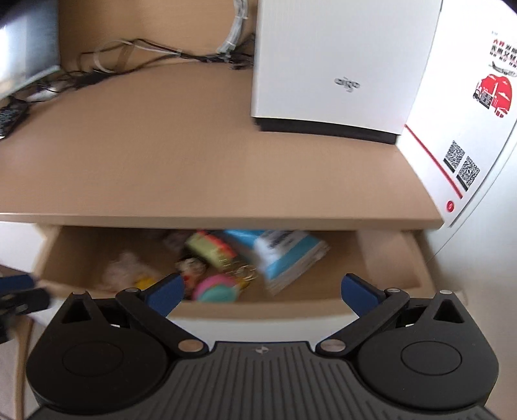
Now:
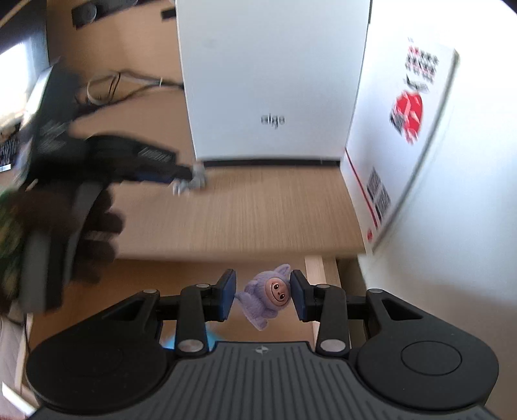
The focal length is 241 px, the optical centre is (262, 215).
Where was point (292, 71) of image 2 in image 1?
[375, 38]
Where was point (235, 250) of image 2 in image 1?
[329, 219]
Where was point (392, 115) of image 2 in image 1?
[476, 94]
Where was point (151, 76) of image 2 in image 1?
[167, 46]
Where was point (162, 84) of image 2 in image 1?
[181, 55]
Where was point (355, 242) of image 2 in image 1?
[432, 215]
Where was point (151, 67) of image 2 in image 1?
[168, 37]
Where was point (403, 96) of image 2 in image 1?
[489, 78]
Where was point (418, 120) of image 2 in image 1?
[509, 99]
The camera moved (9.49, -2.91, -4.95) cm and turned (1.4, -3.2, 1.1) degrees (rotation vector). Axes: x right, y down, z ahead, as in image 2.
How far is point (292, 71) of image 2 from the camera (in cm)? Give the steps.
In image 1: (375, 38)
Lens distortion: too large to triangulate
Depth by eye ~ 23.3 cm
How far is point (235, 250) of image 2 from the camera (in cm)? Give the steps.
In image 1: (329, 219)
Lens distortion: small
With the camera's turn undone = (329, 219) rotated by (-1.4, 3.2, -1.1) degrees = (344, 224)
Disparity in x = 344 - 235 = 109 px
Pixels from centre = 344 - 262 = 82 px
Depth = (focal length * move right - pixels from centre * move ahead) / disparity = (241 * 9.49 - 82 * (-4.95)) / 109 = (2287.09 - (-405.9)) / 109 = 2692.99 / 109 = 24.7 cm
